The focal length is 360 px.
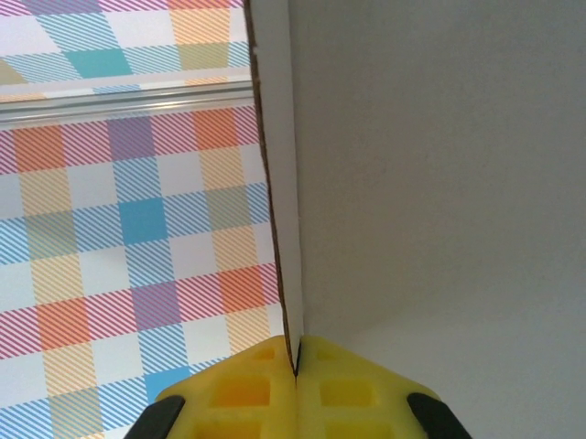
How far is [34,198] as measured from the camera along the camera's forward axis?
70.2cm

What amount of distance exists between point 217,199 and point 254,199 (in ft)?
0.256

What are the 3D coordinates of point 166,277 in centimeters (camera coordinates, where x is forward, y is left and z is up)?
(73.4, 25.1, -11.6)

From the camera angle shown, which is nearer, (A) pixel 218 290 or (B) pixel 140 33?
(B) pixel 140 33

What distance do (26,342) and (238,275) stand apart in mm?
419

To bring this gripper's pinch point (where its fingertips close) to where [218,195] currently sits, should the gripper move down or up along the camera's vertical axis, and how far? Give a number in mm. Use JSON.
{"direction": "up", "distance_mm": 90}

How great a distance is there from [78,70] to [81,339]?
50.1 cm

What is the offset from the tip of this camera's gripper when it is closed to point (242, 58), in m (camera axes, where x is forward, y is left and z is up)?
(0.581, 0.089, 0.340)

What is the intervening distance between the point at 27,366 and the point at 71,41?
1.930 ft

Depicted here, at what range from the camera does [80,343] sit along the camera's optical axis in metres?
0.694

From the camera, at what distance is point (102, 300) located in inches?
27.89

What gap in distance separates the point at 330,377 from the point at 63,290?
0.778 metres

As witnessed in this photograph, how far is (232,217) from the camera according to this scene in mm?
769

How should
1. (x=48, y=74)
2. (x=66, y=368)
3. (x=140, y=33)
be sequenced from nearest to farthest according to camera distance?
(x=140, y=33), (x=48, y=74), (x=66, y=368)

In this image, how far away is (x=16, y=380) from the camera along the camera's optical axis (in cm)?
67.0

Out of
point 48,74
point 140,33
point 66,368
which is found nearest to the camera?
point 140,33

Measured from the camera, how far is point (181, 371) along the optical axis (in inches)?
28.44

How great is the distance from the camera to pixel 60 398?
680mm

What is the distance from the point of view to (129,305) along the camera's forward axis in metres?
0.716

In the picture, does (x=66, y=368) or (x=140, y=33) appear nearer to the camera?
(x=140, y=33)

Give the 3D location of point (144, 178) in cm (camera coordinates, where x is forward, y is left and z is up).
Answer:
(74.4, 30.0, 8.7)

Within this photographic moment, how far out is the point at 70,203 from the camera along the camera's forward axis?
0.714m

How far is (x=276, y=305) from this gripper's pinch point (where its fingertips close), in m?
0.691

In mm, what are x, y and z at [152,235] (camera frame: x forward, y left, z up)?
(737, 280, -30)

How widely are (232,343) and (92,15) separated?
0.615 meters

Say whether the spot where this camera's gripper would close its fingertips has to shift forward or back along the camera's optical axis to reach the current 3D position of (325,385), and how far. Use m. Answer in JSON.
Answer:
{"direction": "back", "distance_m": 0.022}

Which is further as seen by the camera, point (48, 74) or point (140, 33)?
point (48, 74)
